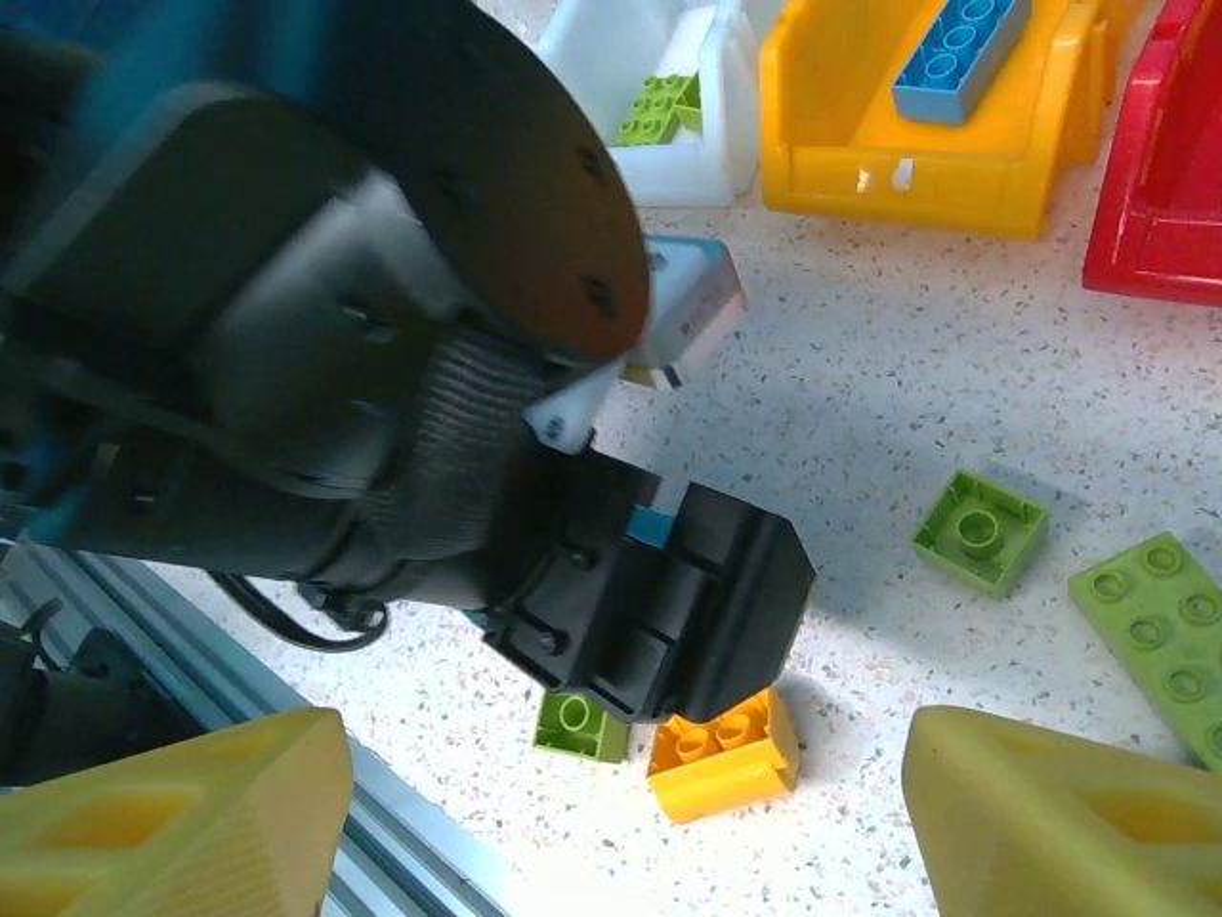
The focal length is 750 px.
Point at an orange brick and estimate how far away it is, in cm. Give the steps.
Location: (724, 751)
Edges: (648, 782), (795, 736)
Apparent span = √((795 - 648)² + (782 - 736)²) = 154 px
True span ≈ 5.3 cm
Distance = focal length · true span / apparent span = 750 · 5.3 / 154 = 25.8 cm
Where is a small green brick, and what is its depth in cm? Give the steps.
Location: (577, 726)
Edges: (537, 716), (628, 737)
Apparent span = √((628 - 537)² + (737 - 716)²) = 93 px
True span ≈ 3.8 cm
Distance = focal length · true span / apparent span = 750 · 3.8 / 93 = 30.6 cm
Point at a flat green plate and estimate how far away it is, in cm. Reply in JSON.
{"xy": [1165, 612], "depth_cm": 21.5}
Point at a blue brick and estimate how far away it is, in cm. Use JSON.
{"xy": [955, 46], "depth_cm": 32.8}
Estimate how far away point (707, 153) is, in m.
0.349
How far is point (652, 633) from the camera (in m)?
0.191
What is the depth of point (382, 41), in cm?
8.7
